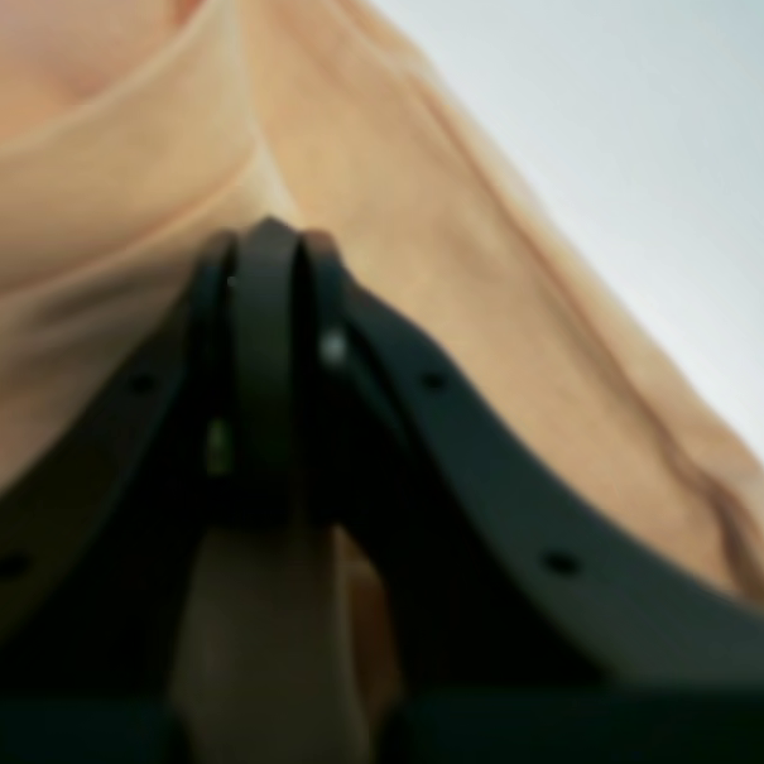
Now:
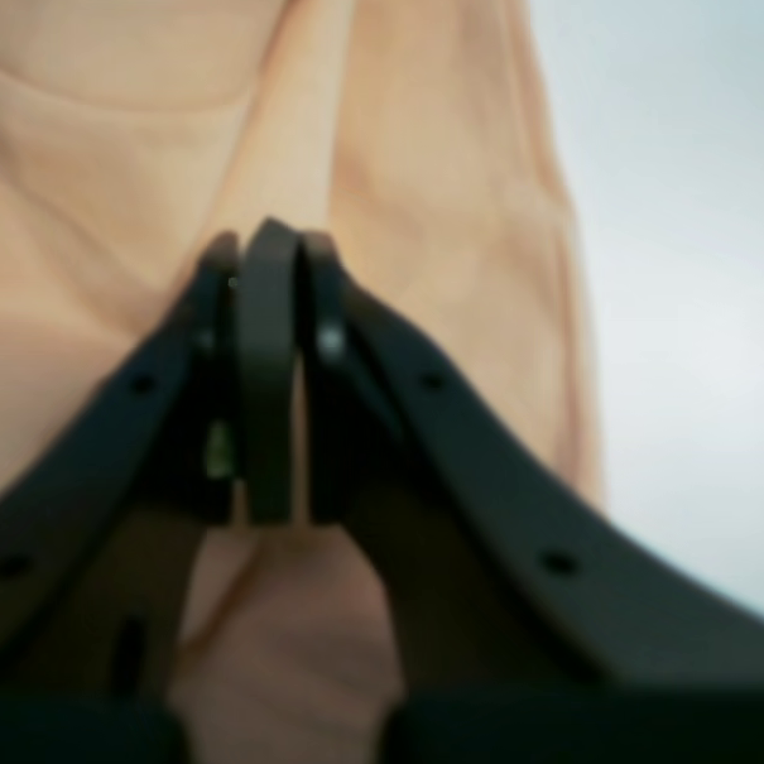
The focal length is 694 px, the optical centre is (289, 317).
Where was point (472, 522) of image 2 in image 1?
on the gripper
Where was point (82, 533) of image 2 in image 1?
on the gripper
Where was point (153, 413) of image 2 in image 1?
on the gripper
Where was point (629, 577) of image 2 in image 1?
on the gripper
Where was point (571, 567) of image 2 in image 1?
on the gripper
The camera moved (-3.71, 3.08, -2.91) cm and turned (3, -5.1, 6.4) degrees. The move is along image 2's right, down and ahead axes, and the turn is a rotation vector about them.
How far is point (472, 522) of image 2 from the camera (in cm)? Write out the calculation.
Same point in image 1: it moves with the camera, so can't triangulate
Depth by eye ≈ 6.2 cm
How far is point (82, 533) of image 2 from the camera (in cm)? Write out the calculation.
Same point in image 1: it moves with the camera, so can't triangulate
Depth by eye ≈ 6.1 cm
